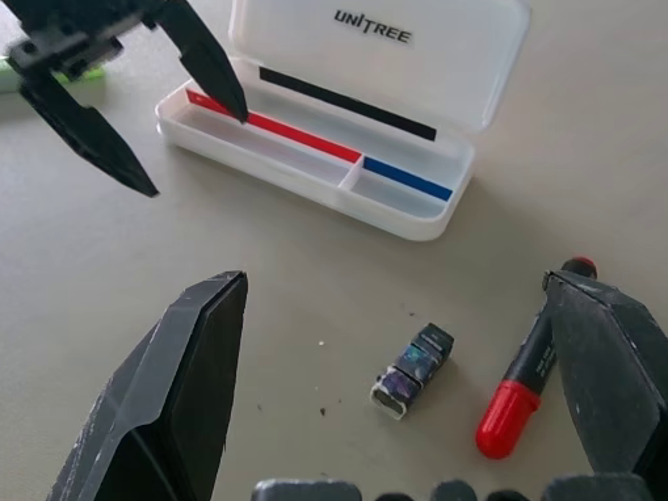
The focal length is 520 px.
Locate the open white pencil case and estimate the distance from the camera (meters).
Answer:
(323, 161), 0.327 meters

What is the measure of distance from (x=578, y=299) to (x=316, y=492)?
0.069 m

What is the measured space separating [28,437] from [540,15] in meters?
0.512

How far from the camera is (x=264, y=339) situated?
24.6 centimetres

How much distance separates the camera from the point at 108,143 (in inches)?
10.07

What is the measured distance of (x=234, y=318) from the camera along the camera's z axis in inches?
4.31

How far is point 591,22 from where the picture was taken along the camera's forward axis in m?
0.475

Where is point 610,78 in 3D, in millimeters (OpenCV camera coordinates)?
(227, -141, 413)

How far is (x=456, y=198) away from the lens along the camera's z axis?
297 mm

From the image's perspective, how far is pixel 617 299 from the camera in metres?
0.093

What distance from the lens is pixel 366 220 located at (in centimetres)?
29.6

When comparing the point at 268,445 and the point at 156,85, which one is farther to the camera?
the point at 156,85

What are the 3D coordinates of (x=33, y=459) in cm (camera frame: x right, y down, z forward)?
(-12.0, 8.4, 20.8)

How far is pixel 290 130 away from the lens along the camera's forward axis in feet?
1.095

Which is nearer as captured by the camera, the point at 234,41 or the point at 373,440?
the point at 373,440

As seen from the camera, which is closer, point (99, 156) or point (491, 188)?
point (99, 156)

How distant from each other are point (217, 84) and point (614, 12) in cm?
41.6

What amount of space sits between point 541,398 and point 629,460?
0.532 feet
